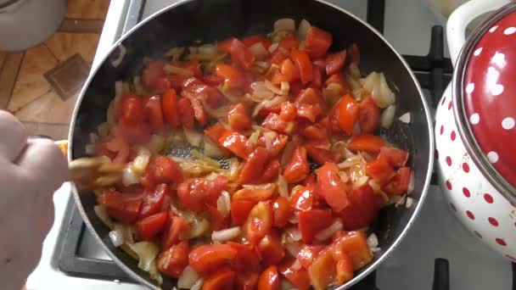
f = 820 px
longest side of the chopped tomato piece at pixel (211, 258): 38 millimeters.
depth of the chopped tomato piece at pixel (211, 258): 617 millimeters.
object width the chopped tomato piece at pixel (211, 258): 21 millimeters.
